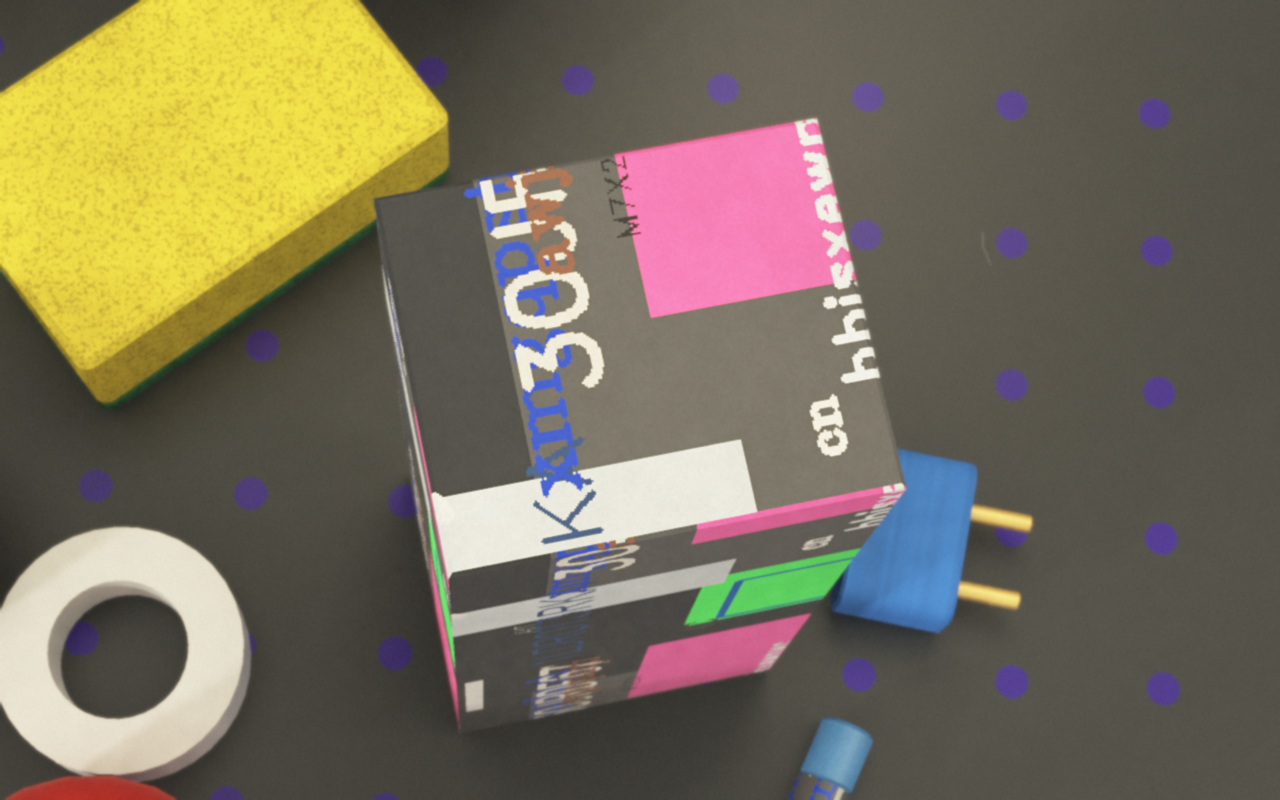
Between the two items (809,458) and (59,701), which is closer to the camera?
(809,458)

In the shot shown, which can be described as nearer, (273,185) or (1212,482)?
(273,185)

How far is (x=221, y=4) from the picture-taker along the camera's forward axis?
1.933 feet

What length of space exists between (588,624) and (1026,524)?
164 mm

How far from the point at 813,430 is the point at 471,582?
0.06 m

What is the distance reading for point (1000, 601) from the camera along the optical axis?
0.59m

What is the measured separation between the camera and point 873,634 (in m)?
0.60

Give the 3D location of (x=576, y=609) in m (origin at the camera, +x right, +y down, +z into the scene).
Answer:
(-0.011, 0.038, 0.449)

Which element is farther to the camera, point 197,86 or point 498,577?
point 197,86

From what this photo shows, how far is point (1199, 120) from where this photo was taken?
64.1 centimetres

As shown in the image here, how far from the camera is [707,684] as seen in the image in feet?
1.96

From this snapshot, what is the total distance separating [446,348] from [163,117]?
20.4 centimetres

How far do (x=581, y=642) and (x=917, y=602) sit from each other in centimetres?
12.1

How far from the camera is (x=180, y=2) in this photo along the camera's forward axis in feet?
1.93

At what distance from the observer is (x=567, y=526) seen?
396 mm

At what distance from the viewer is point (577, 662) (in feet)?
1.69

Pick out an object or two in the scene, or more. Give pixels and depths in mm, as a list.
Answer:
- charger (923,550): 585 mm
- box (633,416): 401 mm

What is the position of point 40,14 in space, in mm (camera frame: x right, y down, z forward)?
(-151, -97, 629)
